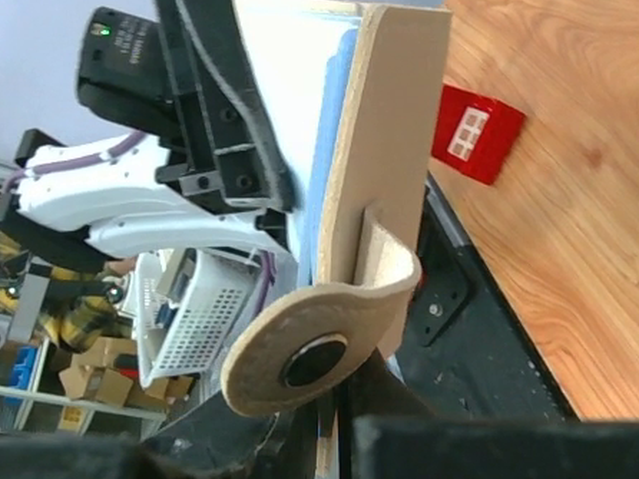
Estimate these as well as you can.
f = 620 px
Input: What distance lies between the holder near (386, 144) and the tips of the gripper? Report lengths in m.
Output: 0.051 m, roughly.
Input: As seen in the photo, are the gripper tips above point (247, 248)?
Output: No.
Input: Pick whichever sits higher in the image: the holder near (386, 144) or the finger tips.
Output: In the image, the holder near (386, 144) appears higher than the finger tips.
